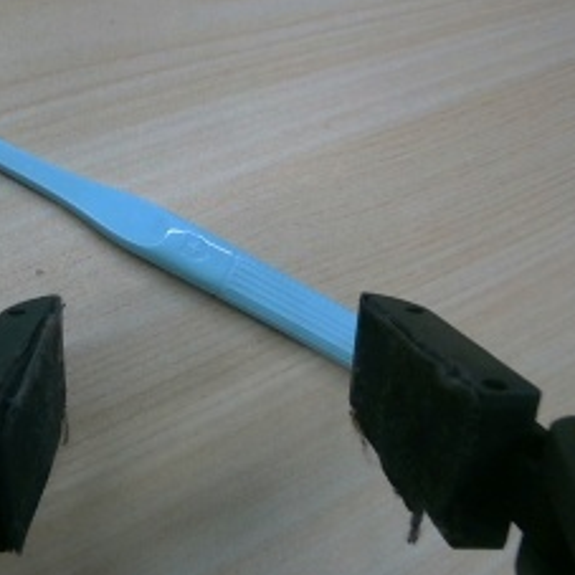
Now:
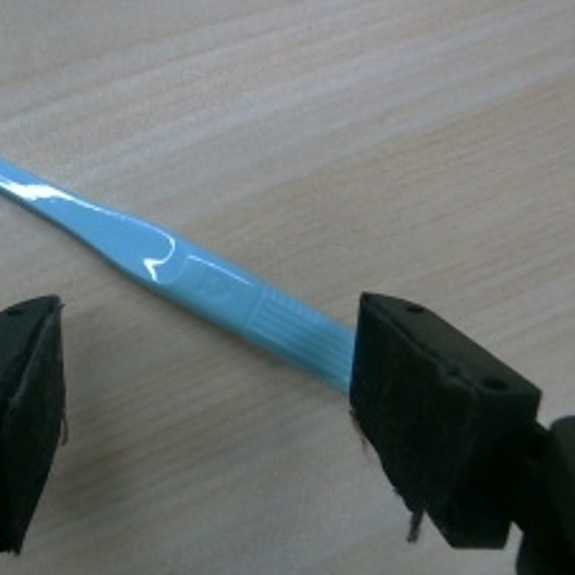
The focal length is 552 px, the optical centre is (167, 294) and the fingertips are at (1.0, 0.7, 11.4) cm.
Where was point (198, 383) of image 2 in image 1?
[183, 343]
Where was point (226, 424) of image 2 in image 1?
[210, 382]
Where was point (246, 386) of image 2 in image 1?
[228, 346]
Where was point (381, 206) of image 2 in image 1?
[333, 192]
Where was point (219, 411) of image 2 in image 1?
[203, 369]
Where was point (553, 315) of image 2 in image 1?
[487, 288]
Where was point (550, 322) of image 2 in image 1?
[485, 294]
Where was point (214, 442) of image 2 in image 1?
[199, 399]
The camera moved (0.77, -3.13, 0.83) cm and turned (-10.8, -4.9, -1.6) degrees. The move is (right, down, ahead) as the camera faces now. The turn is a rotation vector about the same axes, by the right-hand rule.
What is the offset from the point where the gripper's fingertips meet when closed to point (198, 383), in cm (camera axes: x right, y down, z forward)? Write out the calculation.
Match in image 1: (183, 343)
Lens distortion: small
Corrected for the turn = (183, 343) rotated by (10.8, 4.9, 1.6) degrees = (231, 240)
Parallax in y = 240 - 383 = -143 px
Pixels from centre = 240 - 294 = -54 px
Depth = (focal length × move down - pixels from centre × move ahead) / parallax = (552 × (-3.13) - (-54) × 0.83) / (-143) = (-1727.76 - (-44.82)) / (-143) = -1682.94 / (-143) = 11.8 cm
Right of the camera = (x - centre x) × depth / focal length = (198 - 167) × 11.8 / 552 = 0.7 cm
Down from the camera = (y - centre y) × depth / focal length = (383 - 294) × 11.8 / 552 = 1.9 cm
Offset = (right, down, depth) - fingertips = (0.7, 1.9, 11.8) - (1.0, 0.7, 11.4) = (-0.3, 1.2, 0.4) cm
Between the fingers? maybe
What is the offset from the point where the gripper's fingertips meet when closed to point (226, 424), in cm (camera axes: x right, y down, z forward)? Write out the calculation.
Match in image 1: (210, 382)
Lens distortion: small
Corrected for the turn = (210, 382) rotated by (10.8, 4.9, 1.6) degrees = (256, 279)
Parallax in y = 279 - 424 = -145 px
Pixels from centre = 279 - 294 = -15 px
Depth = (focal length × move down - pixels from centre × move ahead) / parallax = (552 × (-3.13) - (-15) × 0.83) / (-145) = (-1727.76 - (-12.45)) / (-145) = -1715.31 / (-145) = 11.8 cm
Right of the camera = (x - centre x) × depth / focal length = (226 - 167) × 11.8 / 552 = 1.3 cm
Down from the camera = (y - centre y) × depth / focal length = (424 - 294) × 11.8 / 552 = 2.8 cm
Offset = (right, down, depth) - fingertips = (1.3, 2.8, 11.8) - (1.0, 0.7, 11.4) = (0.3, 2.1, 0.4) cm
Between the fingers? no
